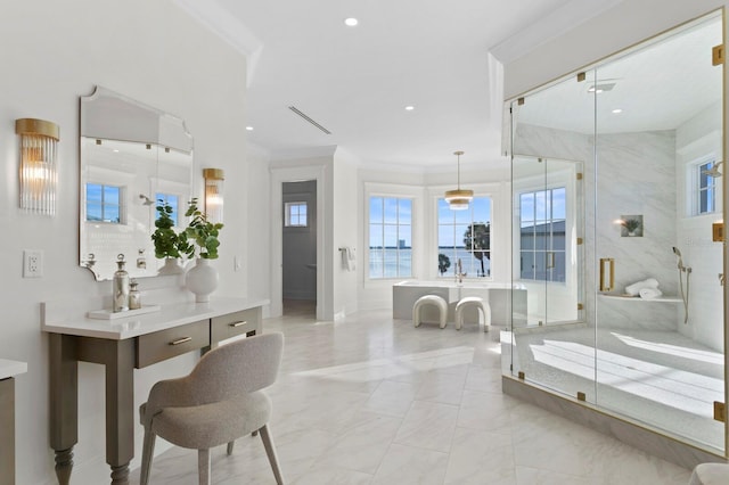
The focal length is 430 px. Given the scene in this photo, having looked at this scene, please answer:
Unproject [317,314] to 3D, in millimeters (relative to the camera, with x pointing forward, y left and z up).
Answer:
(6781, 745, -1140)

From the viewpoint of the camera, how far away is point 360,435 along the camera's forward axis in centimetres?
270

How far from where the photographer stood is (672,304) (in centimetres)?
265

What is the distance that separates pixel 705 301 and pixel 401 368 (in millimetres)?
2479

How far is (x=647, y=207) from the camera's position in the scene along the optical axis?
2.84 m

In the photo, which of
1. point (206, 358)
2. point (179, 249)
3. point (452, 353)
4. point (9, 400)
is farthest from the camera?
point (452, 353)

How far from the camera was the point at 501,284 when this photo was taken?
22.2 ft

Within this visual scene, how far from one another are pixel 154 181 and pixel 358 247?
531 centimetres

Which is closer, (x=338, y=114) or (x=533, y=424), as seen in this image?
(x=533, y=424)

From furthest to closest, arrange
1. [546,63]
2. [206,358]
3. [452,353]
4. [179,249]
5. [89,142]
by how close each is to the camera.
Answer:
[452,353], [546,63], [179,249], [89,142], [206,358]

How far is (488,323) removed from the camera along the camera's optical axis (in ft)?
19.2

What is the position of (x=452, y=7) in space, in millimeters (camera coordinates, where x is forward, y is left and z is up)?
(2922, -600, 1598)

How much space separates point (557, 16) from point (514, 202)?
57.4 inches

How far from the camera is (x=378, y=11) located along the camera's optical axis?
116 inches

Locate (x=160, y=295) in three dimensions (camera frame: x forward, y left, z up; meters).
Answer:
(2.53, 1.20, -0.31)

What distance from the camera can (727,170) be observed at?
7.16 feet

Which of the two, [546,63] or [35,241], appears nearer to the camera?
[35,241]

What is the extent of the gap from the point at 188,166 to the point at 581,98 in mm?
2715

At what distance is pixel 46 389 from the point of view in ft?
6.14

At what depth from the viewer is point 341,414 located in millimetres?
3027

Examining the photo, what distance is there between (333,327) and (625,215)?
164 inches

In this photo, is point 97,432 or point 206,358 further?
point 97,432

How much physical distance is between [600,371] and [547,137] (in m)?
1.78
